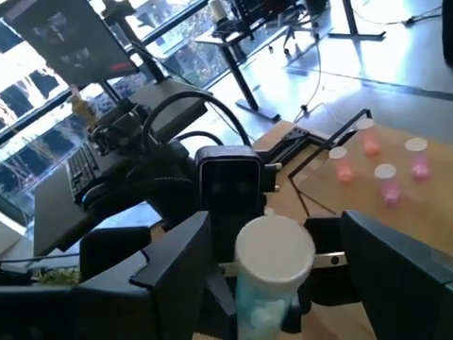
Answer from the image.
The gripper-frame move from the fingertips to the white cap located at 274,247 is 0.1 inches left, 0.1 inches down and 0.5 inches back.
